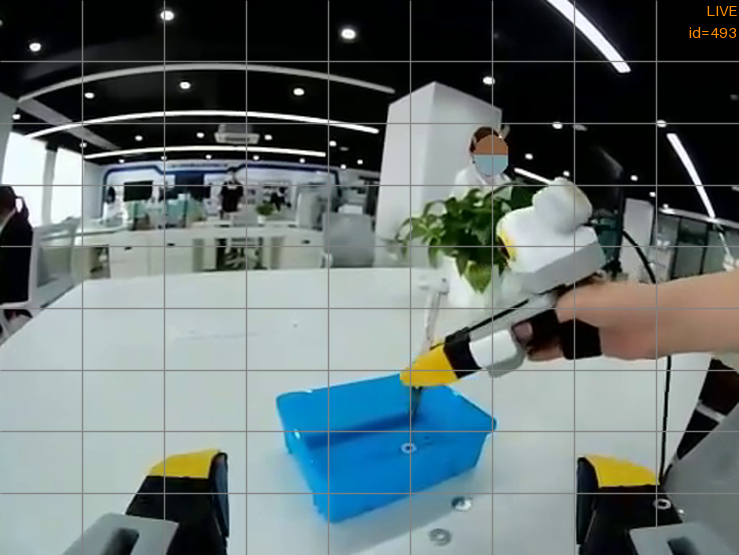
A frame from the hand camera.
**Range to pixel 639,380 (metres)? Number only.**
0.419

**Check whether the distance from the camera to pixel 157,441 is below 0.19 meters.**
no

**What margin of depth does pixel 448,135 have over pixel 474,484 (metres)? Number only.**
2.763

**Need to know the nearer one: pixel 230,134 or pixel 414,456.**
pixel 414,456

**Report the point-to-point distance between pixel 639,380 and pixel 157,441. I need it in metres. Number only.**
0.725

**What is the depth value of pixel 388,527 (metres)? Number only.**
0.193

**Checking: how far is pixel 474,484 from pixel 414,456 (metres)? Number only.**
0.085

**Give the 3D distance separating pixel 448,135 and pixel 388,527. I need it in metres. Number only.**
3.331

